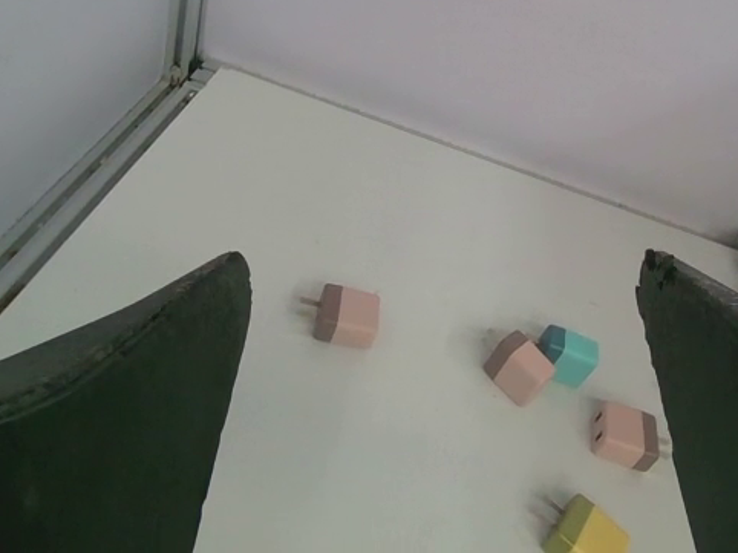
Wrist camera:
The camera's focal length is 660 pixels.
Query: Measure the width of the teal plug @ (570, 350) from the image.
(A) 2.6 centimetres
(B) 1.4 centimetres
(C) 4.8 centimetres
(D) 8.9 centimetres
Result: (C) 4.8 centimetres
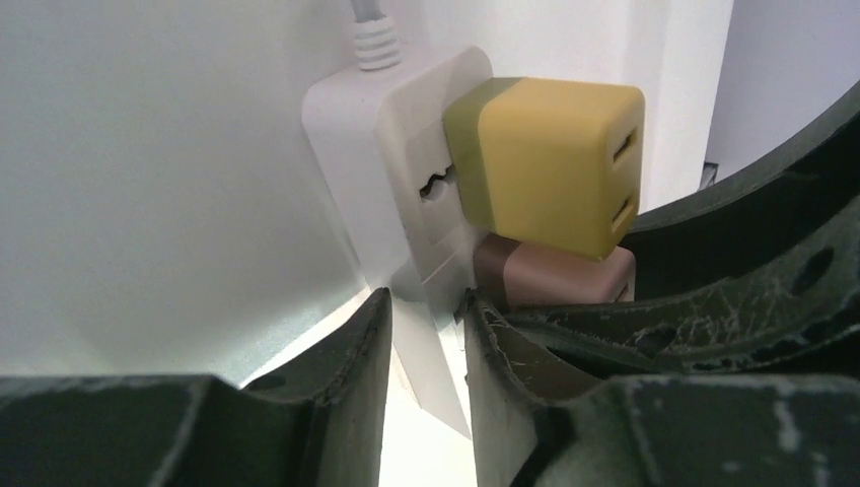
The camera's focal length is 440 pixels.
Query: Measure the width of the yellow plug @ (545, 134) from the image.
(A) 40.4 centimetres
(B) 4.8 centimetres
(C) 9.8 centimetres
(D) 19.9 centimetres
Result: (B) 4.8 centimetres
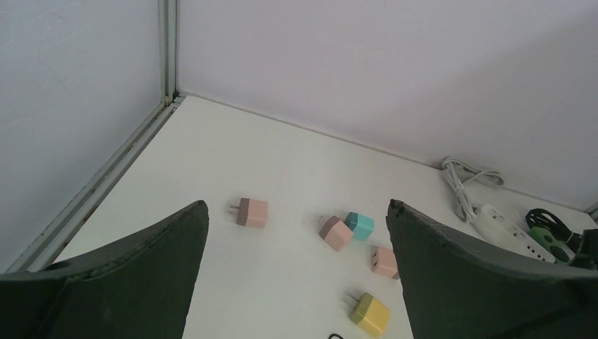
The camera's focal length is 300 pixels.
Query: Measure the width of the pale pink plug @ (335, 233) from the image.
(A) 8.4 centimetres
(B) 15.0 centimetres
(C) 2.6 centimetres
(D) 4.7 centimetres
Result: (D) 4.7 centimetres
